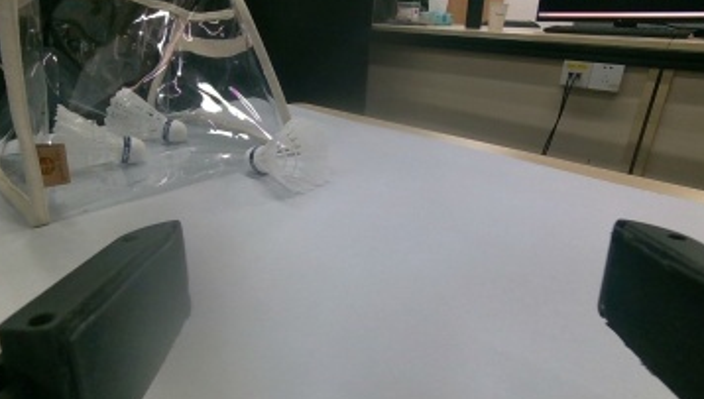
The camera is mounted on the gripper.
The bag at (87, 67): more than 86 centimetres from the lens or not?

no

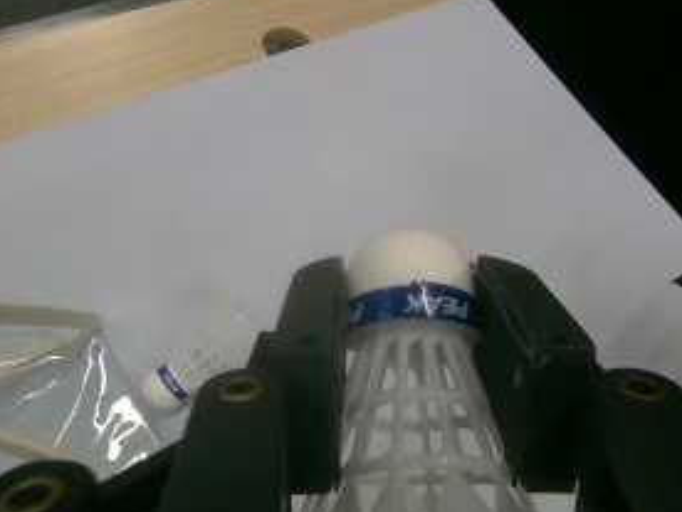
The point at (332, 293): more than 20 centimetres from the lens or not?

no

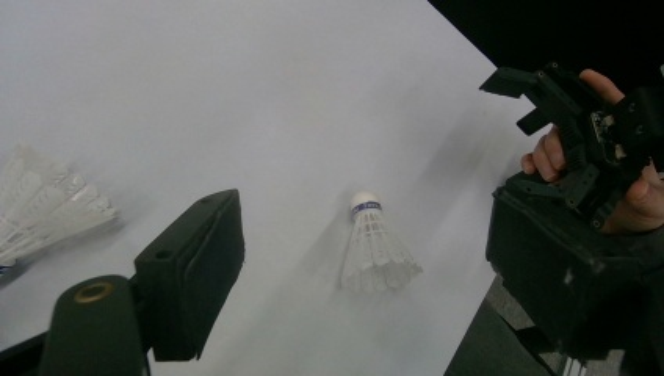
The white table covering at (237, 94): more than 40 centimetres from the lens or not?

no

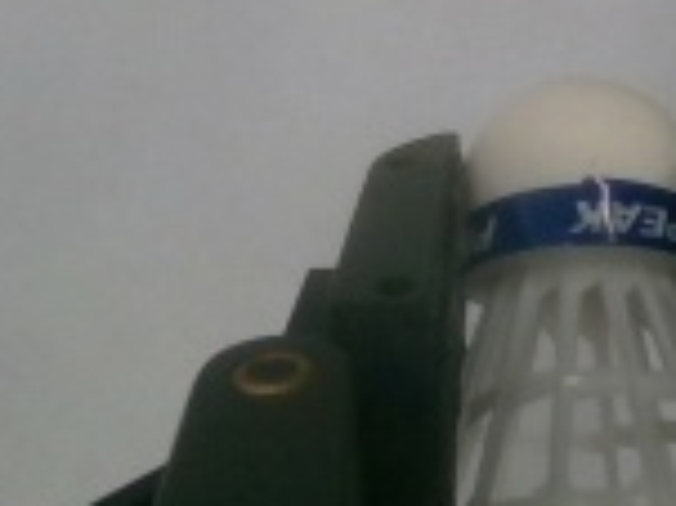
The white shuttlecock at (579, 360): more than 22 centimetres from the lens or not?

no

